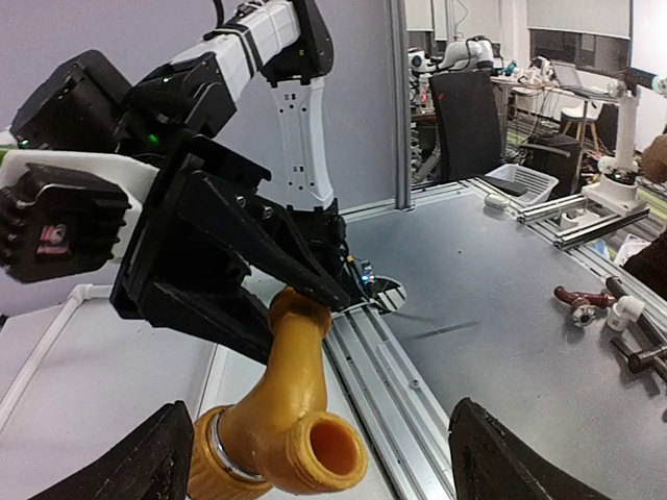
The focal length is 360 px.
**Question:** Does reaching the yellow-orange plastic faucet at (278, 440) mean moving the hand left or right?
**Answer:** left

